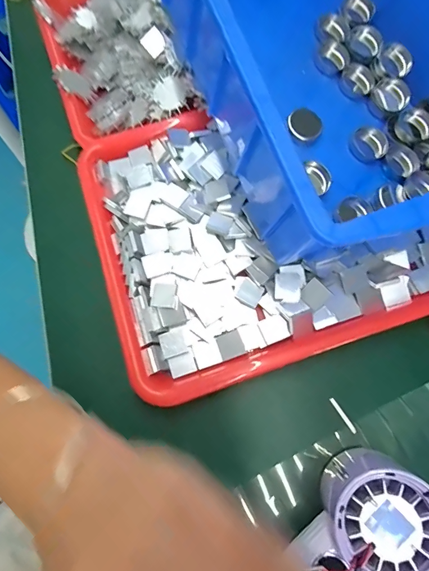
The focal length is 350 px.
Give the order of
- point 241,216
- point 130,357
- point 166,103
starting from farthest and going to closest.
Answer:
point 166,103 → point 241,216 → point 130,357

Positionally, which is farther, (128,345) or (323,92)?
(323,92)

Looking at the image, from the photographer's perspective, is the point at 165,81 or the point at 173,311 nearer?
the point at 173,311

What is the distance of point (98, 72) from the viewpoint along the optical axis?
37.6 cm

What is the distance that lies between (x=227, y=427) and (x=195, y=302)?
0.102 m

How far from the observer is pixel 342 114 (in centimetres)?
31.2

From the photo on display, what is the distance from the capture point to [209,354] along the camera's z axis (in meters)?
0.287

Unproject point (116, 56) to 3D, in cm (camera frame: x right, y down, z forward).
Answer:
(-10.4, -24.4, 37.4)

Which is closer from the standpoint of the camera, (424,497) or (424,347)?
(424,497)

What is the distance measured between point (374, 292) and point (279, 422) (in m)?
0.127

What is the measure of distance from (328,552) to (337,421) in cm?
8.7

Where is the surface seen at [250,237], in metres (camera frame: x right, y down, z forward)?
(0.031, -0.042, 0.304)

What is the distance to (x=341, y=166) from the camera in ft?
0.982

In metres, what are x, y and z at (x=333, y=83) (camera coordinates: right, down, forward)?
(0.106, -0.182, 0.316)

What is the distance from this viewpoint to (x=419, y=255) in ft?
0.996

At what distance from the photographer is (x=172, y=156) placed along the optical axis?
13.15 inches

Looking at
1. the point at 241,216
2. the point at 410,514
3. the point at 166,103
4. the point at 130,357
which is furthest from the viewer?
the point at 166,103

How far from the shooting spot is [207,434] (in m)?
0.276

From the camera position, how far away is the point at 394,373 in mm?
280

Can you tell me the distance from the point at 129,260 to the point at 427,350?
25.2 cm

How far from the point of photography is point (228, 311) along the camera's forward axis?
29.7 centimetres

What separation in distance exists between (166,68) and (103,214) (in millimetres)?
166

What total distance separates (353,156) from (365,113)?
4.6 centimetres
